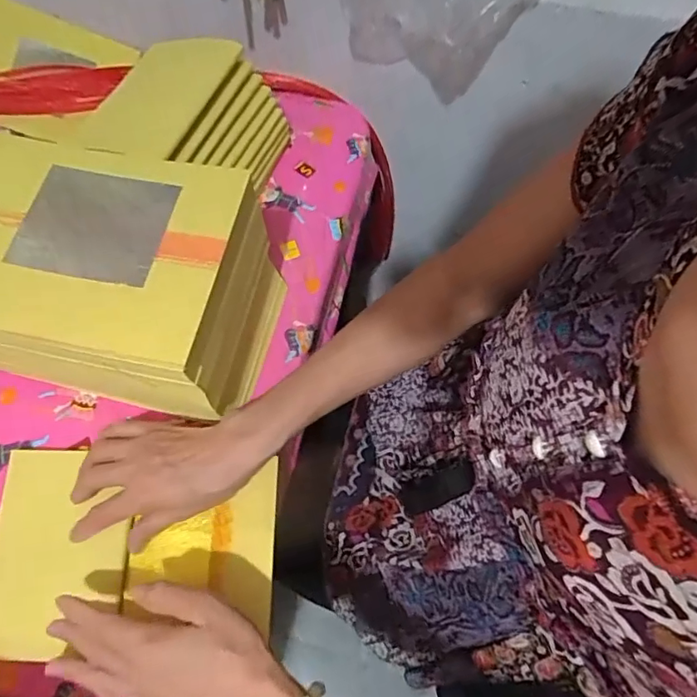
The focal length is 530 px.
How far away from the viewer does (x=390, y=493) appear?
59.2 centimetres

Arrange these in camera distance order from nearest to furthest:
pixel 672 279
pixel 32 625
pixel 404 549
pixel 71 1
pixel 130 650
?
1. pixel 672 279
2. pixel 130 650
3. pixel 32 625
4. pixel 404 549
5. pixel 71 1

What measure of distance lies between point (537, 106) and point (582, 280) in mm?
400

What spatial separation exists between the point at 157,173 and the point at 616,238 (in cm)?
30.5

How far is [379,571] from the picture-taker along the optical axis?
578mm

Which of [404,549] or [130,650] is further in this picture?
[404,549]

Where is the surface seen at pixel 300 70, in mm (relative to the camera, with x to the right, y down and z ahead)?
(-60, -326, 617)

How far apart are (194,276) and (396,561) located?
35.3 cm

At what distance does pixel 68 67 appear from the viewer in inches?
24.90

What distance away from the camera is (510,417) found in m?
0.346

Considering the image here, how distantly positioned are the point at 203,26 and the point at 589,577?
28.27 inches

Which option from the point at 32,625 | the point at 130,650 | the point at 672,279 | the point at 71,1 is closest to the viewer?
the point at 672,279

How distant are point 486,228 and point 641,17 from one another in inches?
12.32

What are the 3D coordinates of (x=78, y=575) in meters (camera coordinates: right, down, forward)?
(-0.218, 0.182, 0.405)

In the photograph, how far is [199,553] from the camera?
0.426 metres

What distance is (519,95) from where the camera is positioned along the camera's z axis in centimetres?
60.0

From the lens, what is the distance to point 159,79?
1.668 feet

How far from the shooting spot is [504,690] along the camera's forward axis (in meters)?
0.491

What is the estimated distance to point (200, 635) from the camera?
33.7 cm

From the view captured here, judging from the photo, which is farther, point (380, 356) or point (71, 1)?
point (71, 1)

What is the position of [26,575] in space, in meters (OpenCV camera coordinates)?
(-0.260, 0.183, 0.402)

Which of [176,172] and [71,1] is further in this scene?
[71,1]

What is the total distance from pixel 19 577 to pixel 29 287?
0.235 meters
